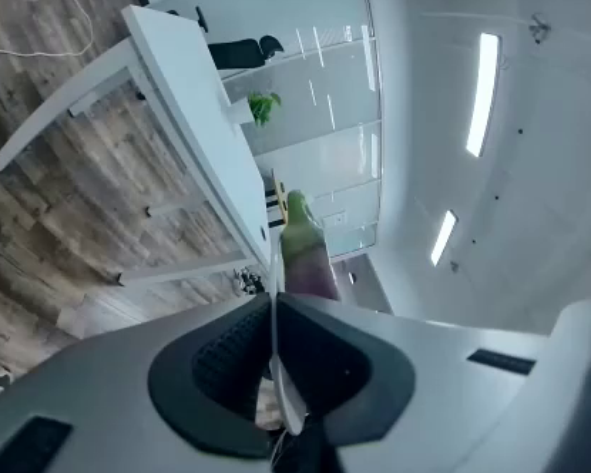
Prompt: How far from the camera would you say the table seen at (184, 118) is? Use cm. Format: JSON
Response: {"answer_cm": 36.2}

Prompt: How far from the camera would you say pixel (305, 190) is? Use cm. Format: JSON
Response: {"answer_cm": 338.5}

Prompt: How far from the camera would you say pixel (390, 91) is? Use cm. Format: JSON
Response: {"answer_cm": 230.7}

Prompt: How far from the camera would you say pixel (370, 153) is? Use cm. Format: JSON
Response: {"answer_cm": 302.7}

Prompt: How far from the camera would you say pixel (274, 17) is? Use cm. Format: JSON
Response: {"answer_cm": 147.2}

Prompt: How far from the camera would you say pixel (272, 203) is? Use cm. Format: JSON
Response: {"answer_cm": 312.0}

